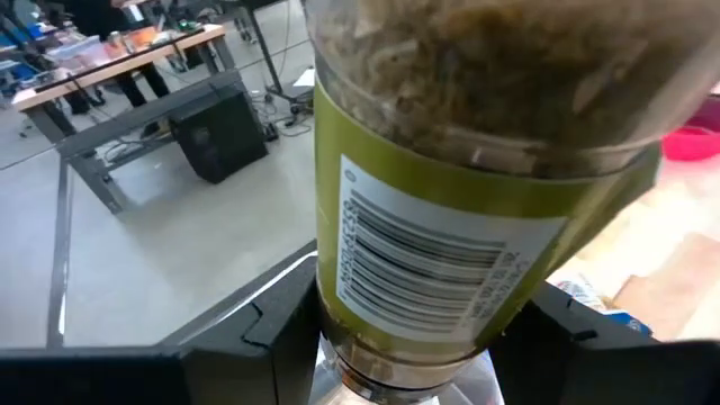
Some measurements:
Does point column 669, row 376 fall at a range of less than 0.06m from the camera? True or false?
true
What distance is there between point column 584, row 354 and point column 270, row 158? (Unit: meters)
approximately 2.64m
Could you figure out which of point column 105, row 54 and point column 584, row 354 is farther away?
point column 105, row 54
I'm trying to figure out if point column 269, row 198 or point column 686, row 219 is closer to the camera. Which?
point column 686, row 219
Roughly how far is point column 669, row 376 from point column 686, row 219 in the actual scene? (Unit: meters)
approximately 0.51m
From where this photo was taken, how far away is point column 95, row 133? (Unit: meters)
approximately 2.26m
